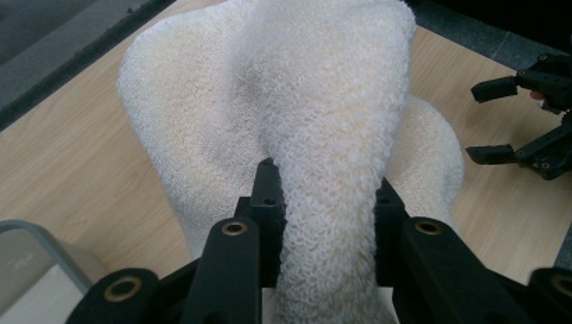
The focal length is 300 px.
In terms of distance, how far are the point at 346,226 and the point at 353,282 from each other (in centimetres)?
1.4

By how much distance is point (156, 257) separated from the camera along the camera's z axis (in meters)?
0.311

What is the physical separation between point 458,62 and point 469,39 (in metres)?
0.939

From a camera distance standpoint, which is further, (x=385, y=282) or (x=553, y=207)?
(x=553, y=207)

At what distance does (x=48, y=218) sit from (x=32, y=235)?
0.311 feet

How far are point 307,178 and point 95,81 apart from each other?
1.424ft

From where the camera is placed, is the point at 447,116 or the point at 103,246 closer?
the point at 103,246

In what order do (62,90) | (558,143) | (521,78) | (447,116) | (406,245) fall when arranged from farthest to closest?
(62,90), (447,116), (521,78), (558,143), (406,245)

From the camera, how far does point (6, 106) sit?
3.757 feet

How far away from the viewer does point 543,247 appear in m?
0.307

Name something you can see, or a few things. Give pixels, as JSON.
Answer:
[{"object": "towel", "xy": [302, 85]}]

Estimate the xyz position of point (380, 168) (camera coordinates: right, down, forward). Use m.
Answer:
(0.027, 0.002, 0.088)

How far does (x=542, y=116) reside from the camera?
370 millimetres

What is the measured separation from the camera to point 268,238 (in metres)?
0.081

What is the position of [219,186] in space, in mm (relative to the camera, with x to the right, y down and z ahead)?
(-28, 10, 129)

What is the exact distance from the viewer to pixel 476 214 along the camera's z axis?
32.3 centimetres

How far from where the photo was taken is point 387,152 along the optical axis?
0.090 metres

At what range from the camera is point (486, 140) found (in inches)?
14.19
